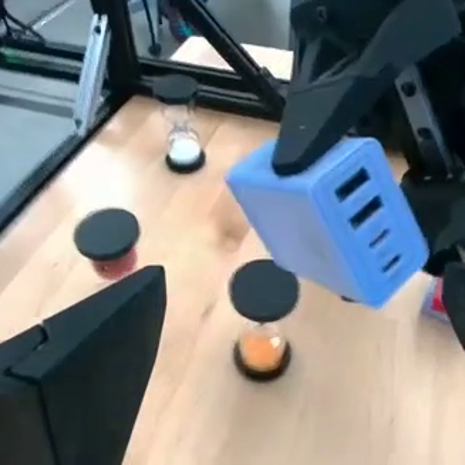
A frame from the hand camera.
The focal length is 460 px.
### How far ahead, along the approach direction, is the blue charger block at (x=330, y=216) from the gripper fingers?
About 2.2 cm.

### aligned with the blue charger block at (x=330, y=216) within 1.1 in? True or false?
True.

